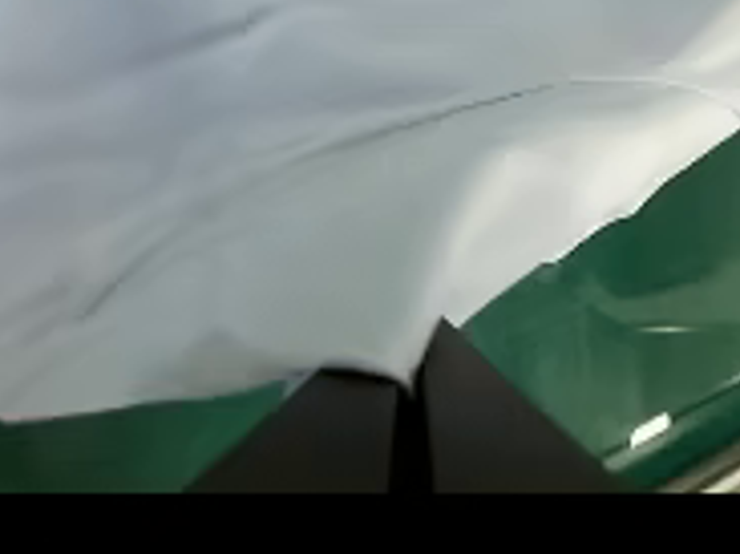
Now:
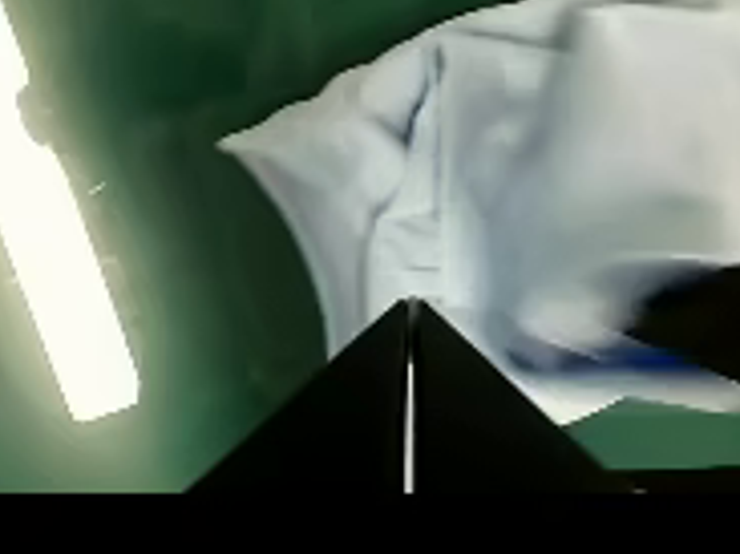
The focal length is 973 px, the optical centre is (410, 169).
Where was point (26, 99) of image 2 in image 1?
out of view
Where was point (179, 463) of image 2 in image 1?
out of view
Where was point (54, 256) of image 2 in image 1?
out of view
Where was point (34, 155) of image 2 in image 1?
out of view
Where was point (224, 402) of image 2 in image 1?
out of view
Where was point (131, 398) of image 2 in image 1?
out of view
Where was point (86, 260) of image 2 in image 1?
out of view
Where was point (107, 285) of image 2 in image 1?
out of view
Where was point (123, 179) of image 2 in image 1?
out of view
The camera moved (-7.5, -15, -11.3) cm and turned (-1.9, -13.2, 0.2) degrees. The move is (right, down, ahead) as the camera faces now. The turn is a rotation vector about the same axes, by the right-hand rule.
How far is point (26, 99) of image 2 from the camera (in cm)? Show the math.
Same point in image 1: out of view, so can't triangulate
Depth by eye ≈ 35.3 cm
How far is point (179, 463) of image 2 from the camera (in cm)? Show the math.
Same point in image 1: out of view, so can't triangulate
Depth by eye ≈ 39.9 cm
